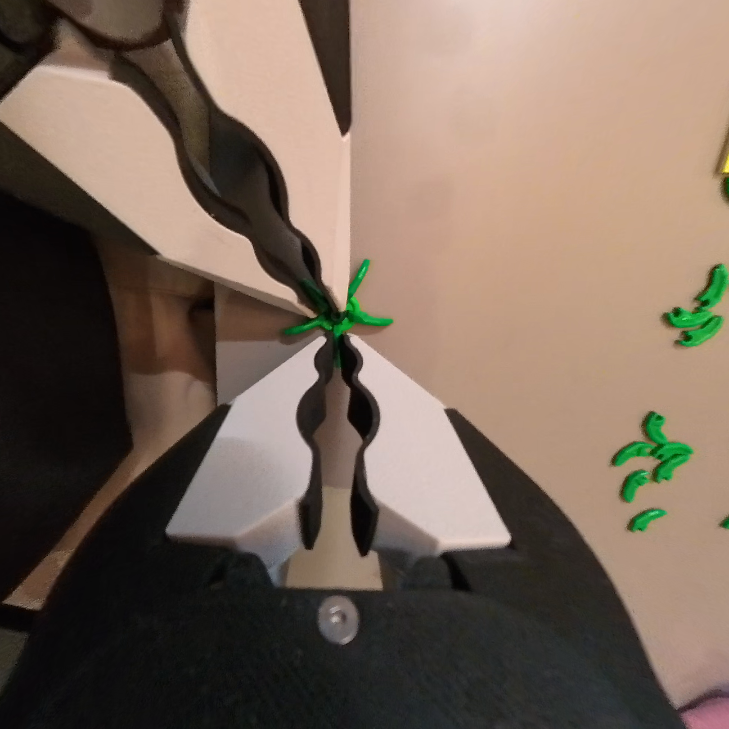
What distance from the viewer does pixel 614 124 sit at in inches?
5.70

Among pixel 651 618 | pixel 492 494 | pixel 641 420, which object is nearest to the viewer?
pixel 492 494

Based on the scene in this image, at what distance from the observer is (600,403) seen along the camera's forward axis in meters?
0.18

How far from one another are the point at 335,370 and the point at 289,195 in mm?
81

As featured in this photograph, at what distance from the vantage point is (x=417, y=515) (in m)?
0.07

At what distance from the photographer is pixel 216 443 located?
80 mm

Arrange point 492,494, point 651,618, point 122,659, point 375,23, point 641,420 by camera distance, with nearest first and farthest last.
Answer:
point 122,659, point 492,494, point 375,23, point 641,420, point 651,618

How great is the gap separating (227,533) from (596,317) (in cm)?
17.2

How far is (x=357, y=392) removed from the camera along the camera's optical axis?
0.10 metres

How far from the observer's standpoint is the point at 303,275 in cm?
15.0

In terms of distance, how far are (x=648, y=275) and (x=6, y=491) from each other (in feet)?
0.93

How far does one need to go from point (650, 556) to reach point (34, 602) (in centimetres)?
40.3

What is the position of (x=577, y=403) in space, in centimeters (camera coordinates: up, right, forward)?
(-1.9, 10.0, 18.1)

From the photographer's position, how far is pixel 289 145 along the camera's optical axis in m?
0.09

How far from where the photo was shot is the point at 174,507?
66 mm

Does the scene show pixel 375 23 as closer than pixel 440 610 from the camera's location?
No

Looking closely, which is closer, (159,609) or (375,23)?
(159,609)

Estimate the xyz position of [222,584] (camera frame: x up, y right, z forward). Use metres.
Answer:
(-0.036, -0.023, 0.057)

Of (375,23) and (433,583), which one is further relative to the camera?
(375,23)

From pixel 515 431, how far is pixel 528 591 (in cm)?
13.4

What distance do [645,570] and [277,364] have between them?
237mm

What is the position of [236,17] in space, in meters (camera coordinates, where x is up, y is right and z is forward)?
(0.068, -0.026, 0.070)

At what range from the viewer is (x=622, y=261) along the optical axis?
0.530ft
